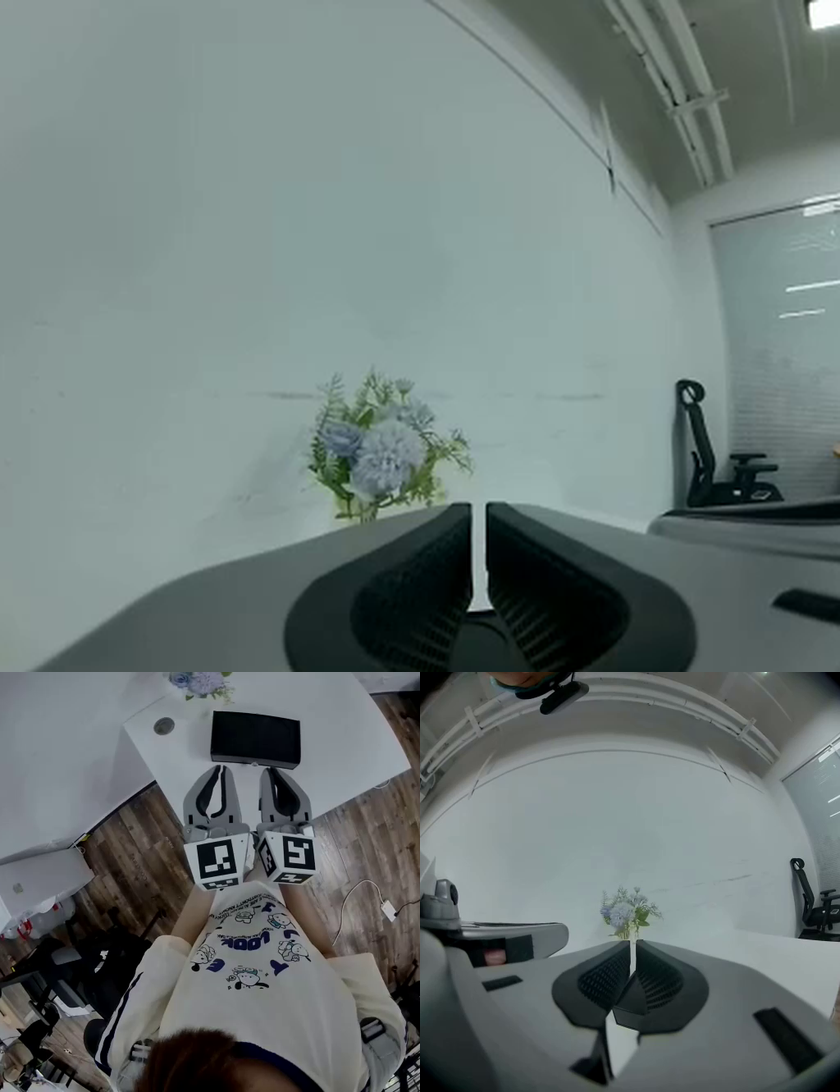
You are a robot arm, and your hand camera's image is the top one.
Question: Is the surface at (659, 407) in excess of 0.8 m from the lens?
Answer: yes

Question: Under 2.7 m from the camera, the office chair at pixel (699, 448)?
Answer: yes

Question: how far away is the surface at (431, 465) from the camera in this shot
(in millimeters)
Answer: 331 mm

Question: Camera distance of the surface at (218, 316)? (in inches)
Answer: 15.2 in

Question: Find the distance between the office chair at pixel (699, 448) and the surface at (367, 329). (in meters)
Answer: 1.997 m

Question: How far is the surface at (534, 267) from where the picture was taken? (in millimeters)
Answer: 780 mm

